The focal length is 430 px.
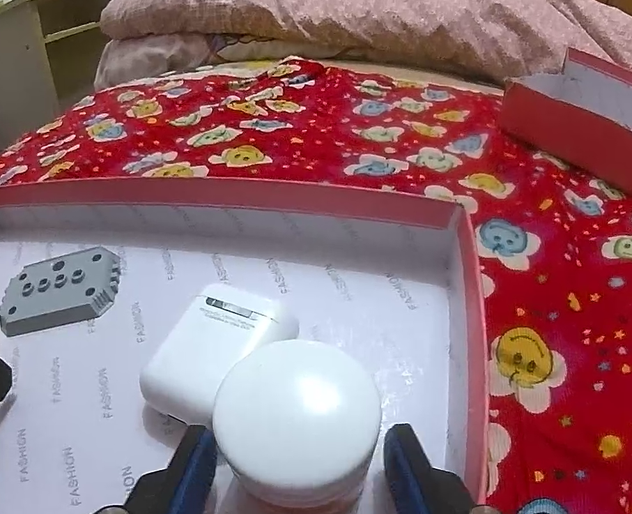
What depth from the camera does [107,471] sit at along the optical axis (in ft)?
0.40

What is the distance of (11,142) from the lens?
1207 mm

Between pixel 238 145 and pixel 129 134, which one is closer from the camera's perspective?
pixel 238 145

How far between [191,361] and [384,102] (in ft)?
1.16

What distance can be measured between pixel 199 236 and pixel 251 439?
13.2 cm

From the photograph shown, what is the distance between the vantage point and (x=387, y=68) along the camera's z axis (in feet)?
1.96

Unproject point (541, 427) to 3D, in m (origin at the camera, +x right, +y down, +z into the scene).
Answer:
(0.083, 0.059, 0.131)

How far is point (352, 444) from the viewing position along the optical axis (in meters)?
0.09

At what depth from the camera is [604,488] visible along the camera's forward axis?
0.349 feet

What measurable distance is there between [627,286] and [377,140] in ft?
0.67

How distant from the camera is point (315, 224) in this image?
0.19m

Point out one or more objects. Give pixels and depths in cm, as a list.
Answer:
- white case (213, 346): 13.4 cm
- white jar (297, 415): 9.3 cm

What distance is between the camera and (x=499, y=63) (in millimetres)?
554

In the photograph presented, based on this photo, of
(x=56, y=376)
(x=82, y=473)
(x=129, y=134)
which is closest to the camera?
(x=82, y=473)

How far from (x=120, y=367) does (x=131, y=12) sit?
0.77 metres

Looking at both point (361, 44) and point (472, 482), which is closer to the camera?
point (472, 482)

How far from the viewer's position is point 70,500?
112mm

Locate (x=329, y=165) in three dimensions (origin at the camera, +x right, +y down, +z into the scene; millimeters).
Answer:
(9, -58, 269)
